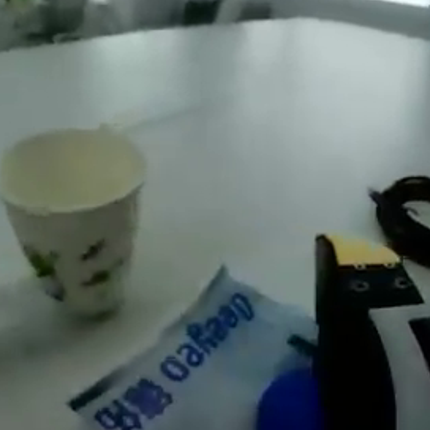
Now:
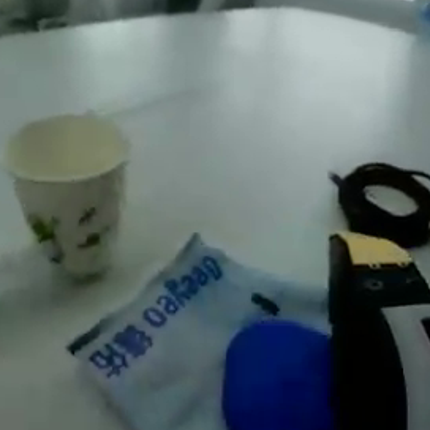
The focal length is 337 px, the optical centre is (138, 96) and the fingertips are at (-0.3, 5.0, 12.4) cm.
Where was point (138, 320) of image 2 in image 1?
[155, 374]
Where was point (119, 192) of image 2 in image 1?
[133, 220]
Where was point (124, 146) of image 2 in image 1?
[140, 163]
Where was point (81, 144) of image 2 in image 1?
[89, 162]
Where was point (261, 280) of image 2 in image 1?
[299, 319]
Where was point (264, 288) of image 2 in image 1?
[303, 328]
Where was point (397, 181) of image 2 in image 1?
out of view
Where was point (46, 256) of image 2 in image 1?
[46, 292]
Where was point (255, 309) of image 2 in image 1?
[291, 351]
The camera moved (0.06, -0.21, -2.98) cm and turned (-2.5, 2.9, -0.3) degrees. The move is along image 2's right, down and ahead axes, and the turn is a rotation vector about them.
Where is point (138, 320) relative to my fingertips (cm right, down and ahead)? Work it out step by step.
Same point in image 1: (155, 374)
Lens distortion: too large to triangulate
Estimated depth ≈ 12.8 cm
Right of the camera ≈ 0.0 cm
Down from the camera ≈ 10.2 cm
From the fingertips = (right, down, depth) - fingertips = (0.0, 10.2, 12.8) - (-0.3, 5.0, 12.4) = (0.3, 5.2, 0.4) cm
Between the fingers? no
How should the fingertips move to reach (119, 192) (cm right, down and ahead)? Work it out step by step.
Same point in image 1: (133, 220)
Lens distortion: too large to triangulate
Estimated depth ≈ 16.5 cm
Right of the camera = (x - centre x) * depth / focal length = (119 - 138) * 16.5 / 337 = -0.9 cm
Down from the camera = (y - centre y) * depth / focal length = (192 - 96) * 16.5 / 337 = 4.7 cm
From the fingertips = (right, down, depth) - fingertips = (-0.9, 4.7, 16.5) - (-0.3, 5.0, 12.4) = (-0.6, -0.3, 4.1) cm
Between the fingers? no
